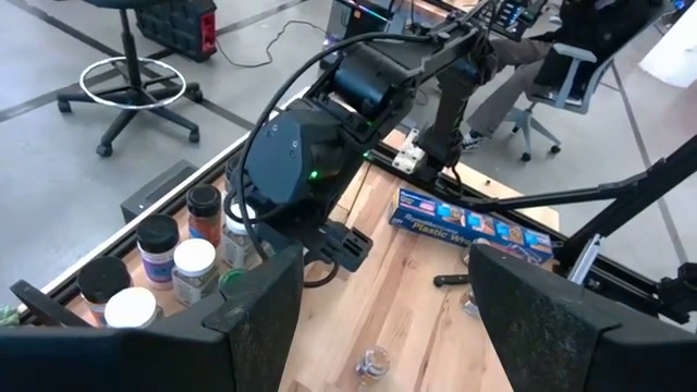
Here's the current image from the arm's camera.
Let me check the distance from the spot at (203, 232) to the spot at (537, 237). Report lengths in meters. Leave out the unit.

0.66

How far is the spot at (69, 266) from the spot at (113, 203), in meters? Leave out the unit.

0.31

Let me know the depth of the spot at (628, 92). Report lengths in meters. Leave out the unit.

4.42

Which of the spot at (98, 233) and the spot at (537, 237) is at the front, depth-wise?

spot at (537, 237)

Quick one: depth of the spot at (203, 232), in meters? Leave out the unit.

0.49

